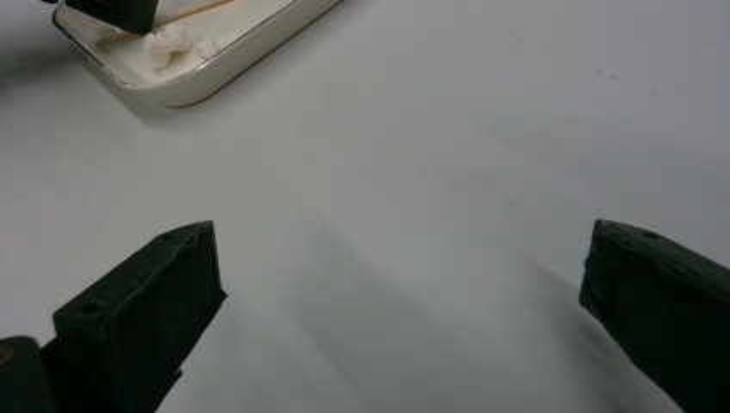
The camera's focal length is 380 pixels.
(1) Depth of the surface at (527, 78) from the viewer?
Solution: 6.0 in
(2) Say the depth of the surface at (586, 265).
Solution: 3.3 in
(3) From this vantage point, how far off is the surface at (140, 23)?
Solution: 8.3 in
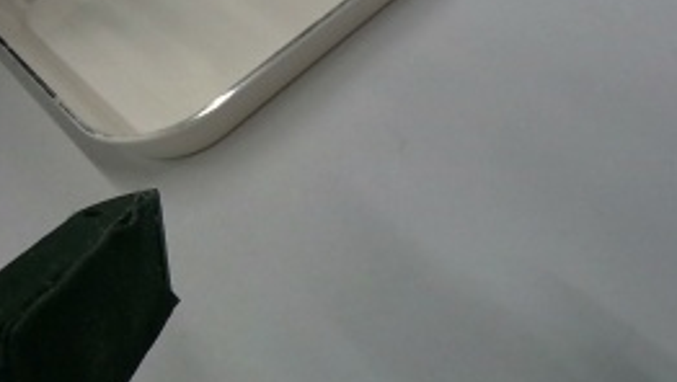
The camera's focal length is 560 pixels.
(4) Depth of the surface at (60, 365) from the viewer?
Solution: 2.7 in
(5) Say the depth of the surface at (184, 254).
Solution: 6.2 in
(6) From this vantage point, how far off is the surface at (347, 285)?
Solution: 5.6 in
